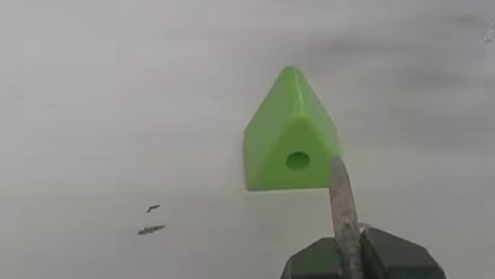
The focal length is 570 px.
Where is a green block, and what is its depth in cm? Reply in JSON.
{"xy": [292, 138], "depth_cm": 17.0}
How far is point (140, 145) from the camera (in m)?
0.20
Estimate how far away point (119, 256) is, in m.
0.16
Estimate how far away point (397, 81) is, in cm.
23.3
